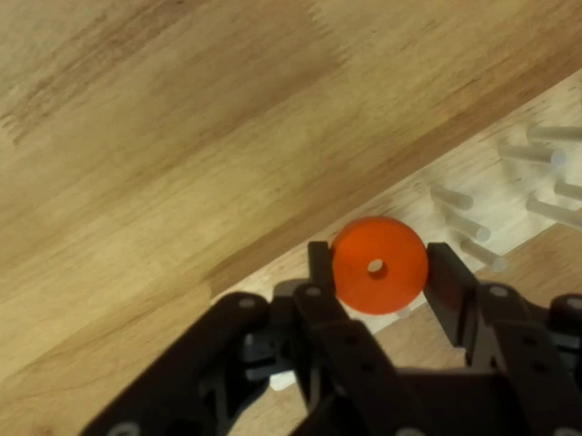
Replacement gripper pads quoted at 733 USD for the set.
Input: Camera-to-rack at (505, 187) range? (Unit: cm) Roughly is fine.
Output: roughly 19 cm
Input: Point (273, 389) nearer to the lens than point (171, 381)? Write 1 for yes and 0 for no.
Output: 0
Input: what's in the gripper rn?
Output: Orange round piece with a center hole
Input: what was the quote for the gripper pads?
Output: The gripper pads were quoted at 733 USD.
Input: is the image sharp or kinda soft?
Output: A bit soft and blurry
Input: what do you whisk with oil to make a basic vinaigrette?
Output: Vinegar
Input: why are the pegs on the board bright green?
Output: They're not green, they're pale whitish
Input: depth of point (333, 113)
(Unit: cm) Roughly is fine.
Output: roughly 19 cm
